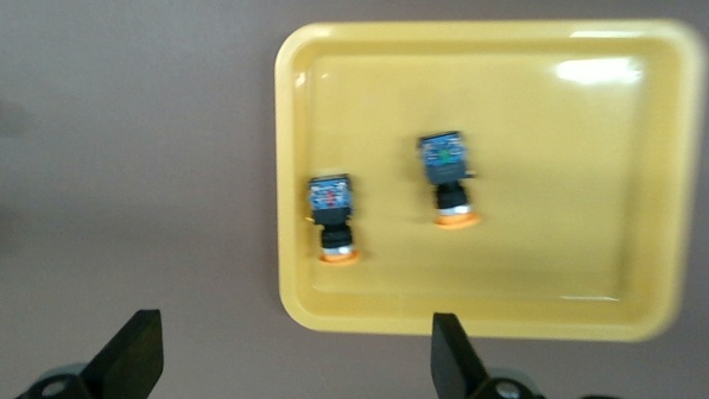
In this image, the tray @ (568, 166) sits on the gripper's right.
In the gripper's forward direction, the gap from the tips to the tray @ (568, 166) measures 23.5 cm.
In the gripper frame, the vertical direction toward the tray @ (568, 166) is up.
